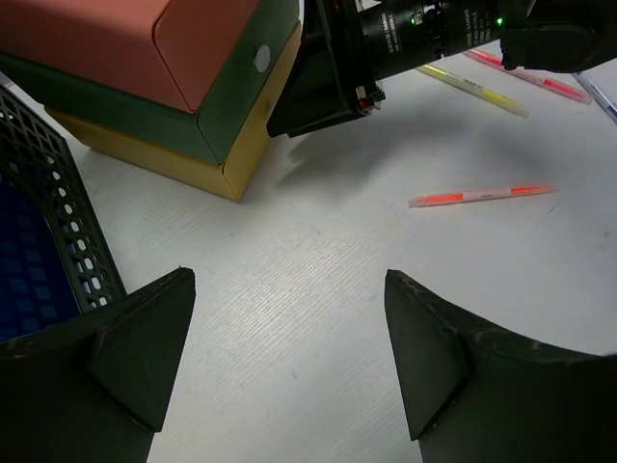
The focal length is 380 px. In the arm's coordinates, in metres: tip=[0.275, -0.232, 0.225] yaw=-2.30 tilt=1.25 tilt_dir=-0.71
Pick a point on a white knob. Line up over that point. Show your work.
White knob: at (262, 60)
Where the gripper would land: (305, 337)
Gap right in the image ≈ -0.033 m
Gap up in the image ≈ 0.217 m
Image right, in the arm's axes = (cos(yaw), sin(yaw)) = (cos(-2.30), sin(-2.30)) = (-0.666, -0.746)
Image up, in the arm's axes = (-sin(yaw), cos(yaw)) = (0.746, -0.666)
Move = gap right · image right + gap up · image up = -0.033 · (-0.666, -0.746) + 0.217 · (0.746, -0.666) = (0.184, -0.120) m
New position = tip + move = (0.275, -0.232) + (0.184, -0.120) = (0.459, -0.352) m
Distance to move = √(0.184² + (-0.120)²) = 0.220 m
Lined up before the move (within 0.02 m)? 0.220 ≥ 0.02, so no
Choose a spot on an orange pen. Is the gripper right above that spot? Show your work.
Orange pen: at (523, 190)
Where the gripper would land: (305, 337)
Gap right in the image ≈ 0.223 m
Gap up in the image ≈ 0.144 m
Image right, in the arm's axes = (cos(yaw), sin(yaw)) = (cos(-2.30), sin(-2.30)) = (-0.666, -0.746)
Image up, in the arm's axes = (-sin(yaw), cos(yaw)) = (0.746, -0.666)
Move = gap right · image right + gap up · image up = 0.223 · (-0.666, -0.746) + 0.144 · (0.746, -0.666) = (-0.041, -0.262) m
New position = tip + move = (0.275, -0.232) + (-0.041, -0.262) = (0.234, -0.494) m
Distance to move = √((-0.041)² + (-0.262)²) = 0.265 m
Lined up (within 0.02 m)? 0.265 ≥ 0.02, so no
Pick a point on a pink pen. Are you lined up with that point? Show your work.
Pink pen: at (553, 86)
Where the gripper would land: (305, 337)
Gap right in the image ≈ 0.276 m
Gap up in the image ≈ 0.268 m
Image right, in the arm's axes = (cos(yaw), sin(yaw)) = (cos(-2.30), sin(-2.30)) = (-0.666, -0.746)
Image up, in the arm's axes = (-sin(yaw), cos(yaw)) = (0.746, -0.666)
Move = gap right · image right + gap up · image up = 0.276 · (-0.666, -0.746) + 0.268 · (0.746, -0.666) = (0.016, -0.384) m
New position = tip + move = (0.275, -0.232) + (0.016, -0.384) = (0.291, -0.616) m
Distance to move = √(0.016² + (-0.384)²) = 0.384 m
Lined up (within 0.02 m)? 0.384 ≥ 0.02, so no
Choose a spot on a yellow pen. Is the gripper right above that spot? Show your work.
Yellow pen: at (440, 74)
Where the gripper would land: (305, 337)
Gap right in the image ≈ 0.155 m
Gap up in the image ≈ 0.292 m
Image right, in the arm's axes = (cos(yaw), sin(yaw)) = (cos(-2.30), sin(-2.30)) = (-0.666, -0.746)
Image up, in the arm's axes = (-sin(yaw), cos(yaw)) = (0.746, -0.666)
Move = gap right · image right + gap up · image up = 0.155 · (-0.666, -0.746) + 0.292 · (0.746, -0.666) = (0.115, -0.310) m
New position = tip + move = (0.275, -0.232) + (0.115, -0.310) = (0.390, -0.542) m
Distance to move = √(0.115² + (-0.310)²) = 0.331 m
Lined up (within 0.02 m)? 0.331 ≥ 0.02, so no
